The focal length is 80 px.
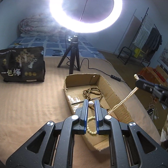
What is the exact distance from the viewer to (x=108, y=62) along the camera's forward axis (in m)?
0.638

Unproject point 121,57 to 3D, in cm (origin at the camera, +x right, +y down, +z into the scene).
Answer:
(101.4, -71.5, 191.6)

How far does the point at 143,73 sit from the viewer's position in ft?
4.325

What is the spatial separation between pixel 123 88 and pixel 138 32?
1.711m

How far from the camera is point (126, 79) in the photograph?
4.046ft

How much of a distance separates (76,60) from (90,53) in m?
0.361

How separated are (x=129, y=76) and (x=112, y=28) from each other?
3.809 feet

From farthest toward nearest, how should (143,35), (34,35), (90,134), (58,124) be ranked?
(143,35)
(34,35)
(90,134)
(58,124)

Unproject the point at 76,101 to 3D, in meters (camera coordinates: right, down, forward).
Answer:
(-0.028, 0.064, 0.285)

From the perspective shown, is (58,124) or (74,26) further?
(74,26)

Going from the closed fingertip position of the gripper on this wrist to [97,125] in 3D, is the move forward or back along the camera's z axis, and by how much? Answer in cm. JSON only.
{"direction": "back", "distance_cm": 5.9}

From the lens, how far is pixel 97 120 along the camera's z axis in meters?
0.077

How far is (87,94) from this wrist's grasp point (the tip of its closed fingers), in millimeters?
186

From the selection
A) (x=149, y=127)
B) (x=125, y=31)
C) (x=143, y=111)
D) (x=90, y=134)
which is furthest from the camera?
(x=125, y=31)

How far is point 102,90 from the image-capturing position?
34.8 centimetres

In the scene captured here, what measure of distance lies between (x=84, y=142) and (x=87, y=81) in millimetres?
245

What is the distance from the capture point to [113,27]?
1398 millimetres

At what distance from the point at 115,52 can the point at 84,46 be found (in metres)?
1.556

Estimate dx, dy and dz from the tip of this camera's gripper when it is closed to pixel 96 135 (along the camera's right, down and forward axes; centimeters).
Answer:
(2.3, 13.2, 8.0)

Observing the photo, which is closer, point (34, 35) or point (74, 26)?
point (74, 26)

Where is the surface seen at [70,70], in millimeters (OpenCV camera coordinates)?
(-61, -58, 339)

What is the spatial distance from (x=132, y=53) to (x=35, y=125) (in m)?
2.212

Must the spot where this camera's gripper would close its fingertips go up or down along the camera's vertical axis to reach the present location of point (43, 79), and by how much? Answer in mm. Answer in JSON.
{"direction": "up", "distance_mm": 51}

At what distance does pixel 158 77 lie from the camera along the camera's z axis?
114.8 cm

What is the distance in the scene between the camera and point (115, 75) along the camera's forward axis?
514 mm

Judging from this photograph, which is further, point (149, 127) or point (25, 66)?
point (149, 127)

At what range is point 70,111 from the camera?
0.846ft
